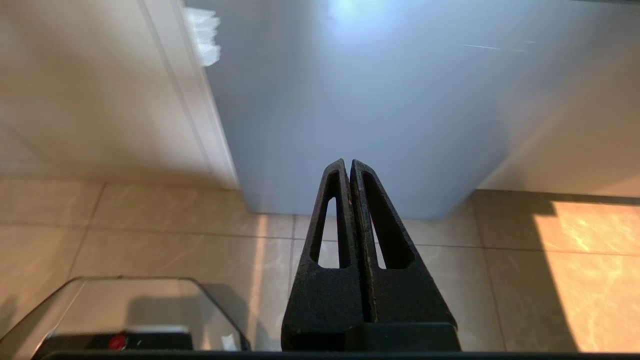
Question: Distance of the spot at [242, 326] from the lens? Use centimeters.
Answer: about 85.8 centimeters

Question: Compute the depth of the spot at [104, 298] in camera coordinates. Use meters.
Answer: about 0.751 meters

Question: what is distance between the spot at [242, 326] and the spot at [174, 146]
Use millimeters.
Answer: about 507 millimeters

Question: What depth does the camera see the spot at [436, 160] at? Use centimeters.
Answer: about 71.3 centimeters

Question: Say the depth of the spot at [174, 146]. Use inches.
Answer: about 33.0 inches

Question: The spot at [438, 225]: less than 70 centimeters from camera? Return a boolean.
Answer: false

